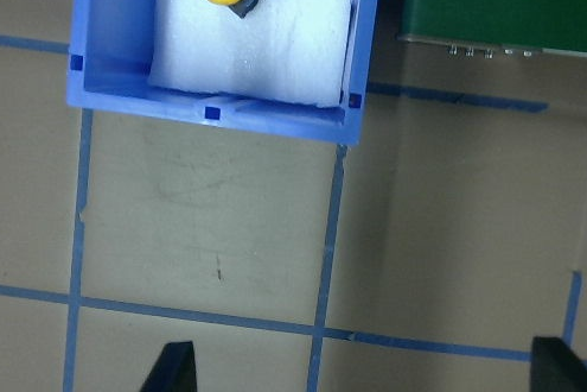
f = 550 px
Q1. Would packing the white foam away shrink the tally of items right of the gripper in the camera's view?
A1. no

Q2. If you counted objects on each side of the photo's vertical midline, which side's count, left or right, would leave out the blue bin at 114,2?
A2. right

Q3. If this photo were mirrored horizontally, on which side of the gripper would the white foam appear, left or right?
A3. right

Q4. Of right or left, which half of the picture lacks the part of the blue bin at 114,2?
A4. right

